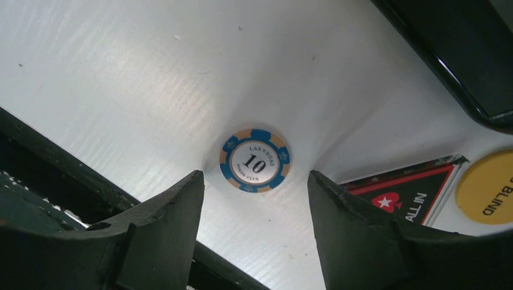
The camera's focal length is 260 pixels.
### Which way is the yellow BIG BLIND button from the fingertips, left or right, and how far? Don't use digits.
Right: thirteen centimetres

### For this image, determine the depth of the chip near (x=255, y=156). Don't use digits.
Fifteen centimetres

